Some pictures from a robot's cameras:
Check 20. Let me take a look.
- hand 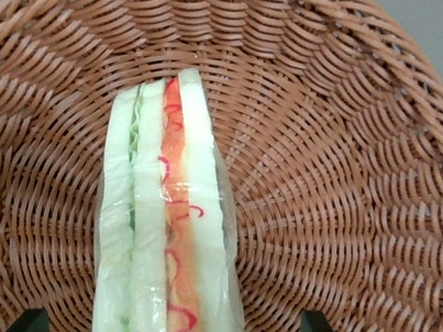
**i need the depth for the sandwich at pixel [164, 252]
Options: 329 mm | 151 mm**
151 mm

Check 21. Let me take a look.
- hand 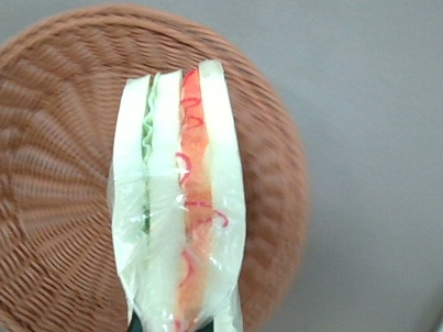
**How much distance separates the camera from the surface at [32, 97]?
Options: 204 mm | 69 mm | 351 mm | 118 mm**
351 mm

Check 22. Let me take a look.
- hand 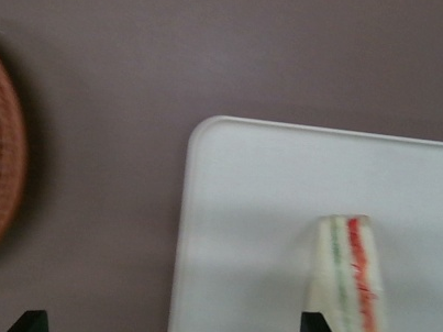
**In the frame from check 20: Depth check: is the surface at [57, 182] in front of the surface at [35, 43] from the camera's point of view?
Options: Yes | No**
No

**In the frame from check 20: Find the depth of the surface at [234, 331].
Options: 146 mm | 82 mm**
146 mm

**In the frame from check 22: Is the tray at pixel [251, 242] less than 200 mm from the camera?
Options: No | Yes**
No

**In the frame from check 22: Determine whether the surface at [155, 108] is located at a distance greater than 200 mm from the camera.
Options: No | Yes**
Yes

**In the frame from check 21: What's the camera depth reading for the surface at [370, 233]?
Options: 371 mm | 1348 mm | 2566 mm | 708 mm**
371 mm

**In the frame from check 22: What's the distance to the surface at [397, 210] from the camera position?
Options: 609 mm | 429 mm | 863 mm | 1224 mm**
429 mm

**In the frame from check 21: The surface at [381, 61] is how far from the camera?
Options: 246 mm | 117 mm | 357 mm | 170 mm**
357 mm

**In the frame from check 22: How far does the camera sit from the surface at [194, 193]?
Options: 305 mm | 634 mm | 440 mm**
440 mm

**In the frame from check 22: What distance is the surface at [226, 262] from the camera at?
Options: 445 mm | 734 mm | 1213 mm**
445 mm

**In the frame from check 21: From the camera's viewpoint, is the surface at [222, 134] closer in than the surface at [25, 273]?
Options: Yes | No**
Yes

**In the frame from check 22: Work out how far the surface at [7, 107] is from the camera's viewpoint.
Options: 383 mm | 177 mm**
383 mm

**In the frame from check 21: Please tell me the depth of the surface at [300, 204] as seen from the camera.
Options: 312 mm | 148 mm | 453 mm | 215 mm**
312 mm

